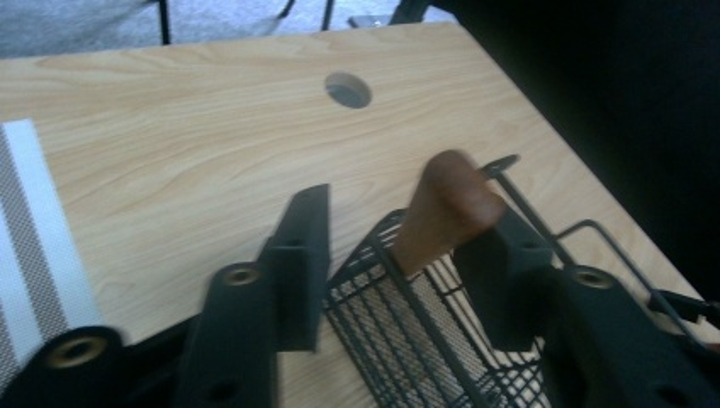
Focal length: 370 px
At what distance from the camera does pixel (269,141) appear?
Roughly 30.4 cm
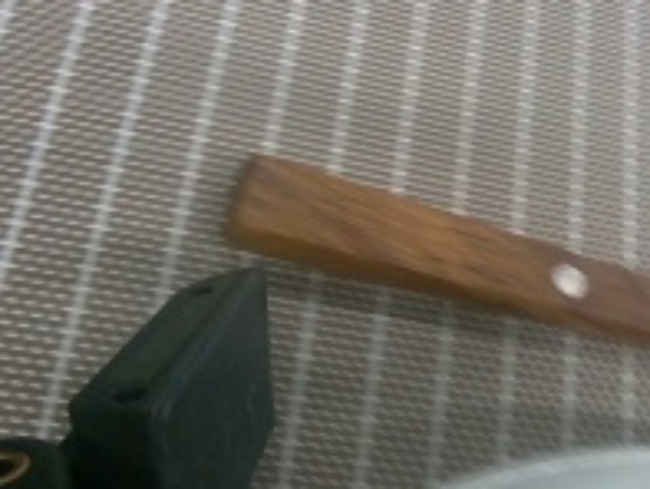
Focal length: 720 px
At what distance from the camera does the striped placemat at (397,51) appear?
Roughly 15.5 cm
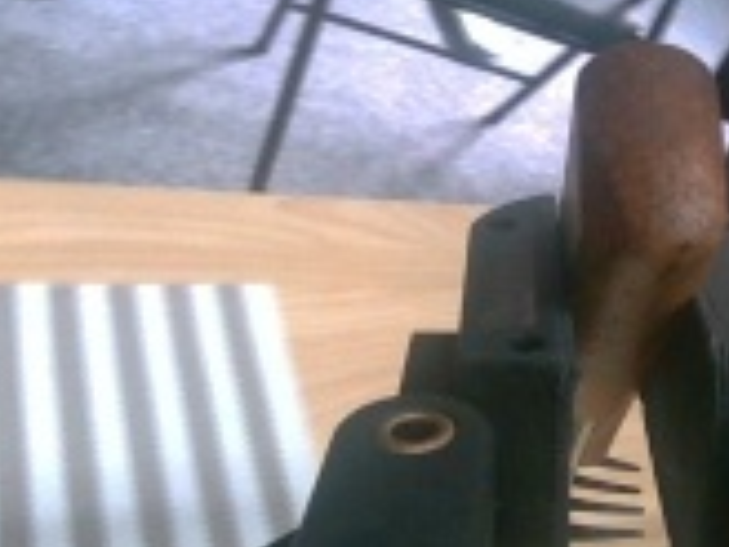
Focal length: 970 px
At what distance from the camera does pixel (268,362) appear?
Roughly 42.2 cm
